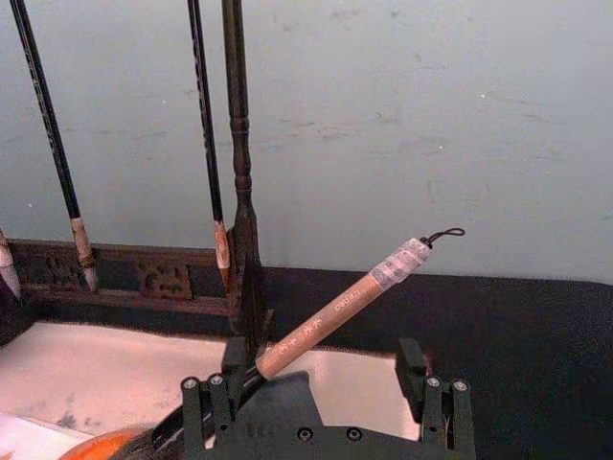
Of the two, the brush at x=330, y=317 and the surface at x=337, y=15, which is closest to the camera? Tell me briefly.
The brush at x=330, y=317 is in front.
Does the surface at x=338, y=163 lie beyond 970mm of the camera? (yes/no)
no
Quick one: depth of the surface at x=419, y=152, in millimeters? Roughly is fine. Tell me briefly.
Somewhere near 417mm.
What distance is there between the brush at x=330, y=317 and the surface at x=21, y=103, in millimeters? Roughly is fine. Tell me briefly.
Straight line: 507mm.
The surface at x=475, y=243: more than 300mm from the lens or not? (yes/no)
yes
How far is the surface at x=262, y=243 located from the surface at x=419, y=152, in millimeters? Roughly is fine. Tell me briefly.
Around 224mm.
